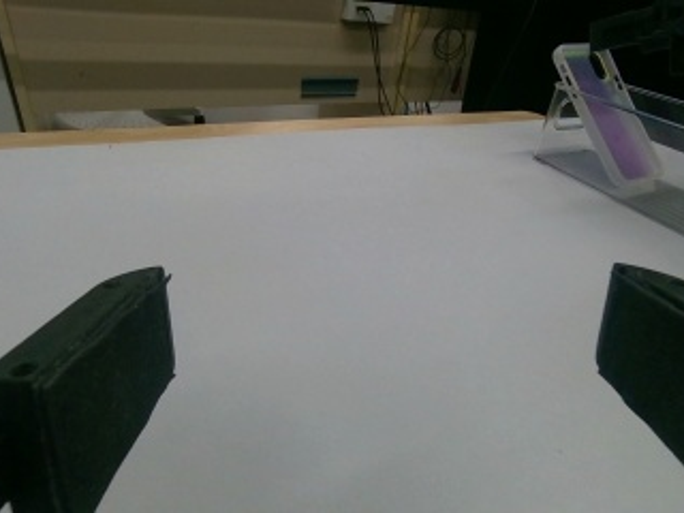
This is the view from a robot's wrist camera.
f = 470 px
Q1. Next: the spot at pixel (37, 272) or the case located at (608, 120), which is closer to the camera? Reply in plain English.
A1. Should be the spot at pixel (37, 272).

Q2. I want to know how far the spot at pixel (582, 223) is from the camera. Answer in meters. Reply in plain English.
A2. I'd estimate 0.355 metres.

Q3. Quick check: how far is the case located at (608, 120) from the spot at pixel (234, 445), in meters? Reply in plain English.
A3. They're about 0.412 metres apart.

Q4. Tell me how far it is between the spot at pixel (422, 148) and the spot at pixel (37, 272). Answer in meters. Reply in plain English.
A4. 0.341 metres

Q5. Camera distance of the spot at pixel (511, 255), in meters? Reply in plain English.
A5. I'd say 0.302 metres.

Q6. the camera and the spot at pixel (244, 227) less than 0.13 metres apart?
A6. Nope

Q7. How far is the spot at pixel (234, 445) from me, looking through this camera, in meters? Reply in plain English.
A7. Roughly 0.166 metres from the viewpoint.

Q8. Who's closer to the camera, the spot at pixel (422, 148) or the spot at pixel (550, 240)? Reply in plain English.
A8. The spot at pixel (550, 240) sits closer.

